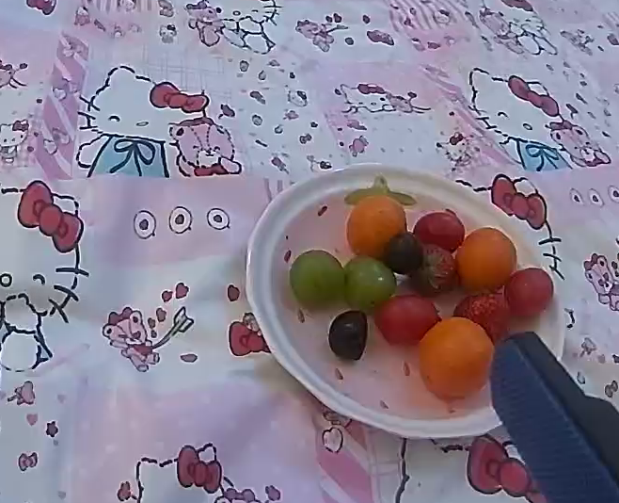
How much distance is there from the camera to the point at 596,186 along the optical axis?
435 mm

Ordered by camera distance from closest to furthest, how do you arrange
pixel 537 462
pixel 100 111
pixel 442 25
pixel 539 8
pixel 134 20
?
1. pixel 537 462
2. pixel 100 111
3. pixel 134 20
4. pixel 442 25
5. pixel 539 8

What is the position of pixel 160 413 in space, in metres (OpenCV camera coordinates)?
(-0.068, 0.078, 0.261)

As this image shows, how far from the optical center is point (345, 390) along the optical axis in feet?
0.994

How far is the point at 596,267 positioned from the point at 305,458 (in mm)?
256

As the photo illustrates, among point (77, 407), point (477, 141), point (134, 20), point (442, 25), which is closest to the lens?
point (77, 407)

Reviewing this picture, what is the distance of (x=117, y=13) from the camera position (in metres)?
0.471

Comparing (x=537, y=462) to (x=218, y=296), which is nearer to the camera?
(x=537, y=462)

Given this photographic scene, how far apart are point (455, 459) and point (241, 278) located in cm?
15.9

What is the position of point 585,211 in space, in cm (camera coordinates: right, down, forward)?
(21.4, -2.4, 41.3)

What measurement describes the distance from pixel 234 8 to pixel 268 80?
4.87 inches

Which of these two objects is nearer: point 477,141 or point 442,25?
point 477,141

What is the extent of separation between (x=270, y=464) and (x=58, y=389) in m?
0.107

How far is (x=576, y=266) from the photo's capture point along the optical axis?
1.279ft

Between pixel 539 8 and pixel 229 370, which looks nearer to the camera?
pixel 229 370

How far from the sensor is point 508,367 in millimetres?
108

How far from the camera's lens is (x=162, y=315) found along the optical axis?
1.032 feet

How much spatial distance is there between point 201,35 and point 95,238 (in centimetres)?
24.7

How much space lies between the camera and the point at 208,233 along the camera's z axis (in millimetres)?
343

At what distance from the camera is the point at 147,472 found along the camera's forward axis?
0.242 meters

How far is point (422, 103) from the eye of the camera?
1.580ft

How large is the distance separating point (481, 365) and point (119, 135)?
0.267 meters

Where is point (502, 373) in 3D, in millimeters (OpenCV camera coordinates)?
(39, 25, 110)
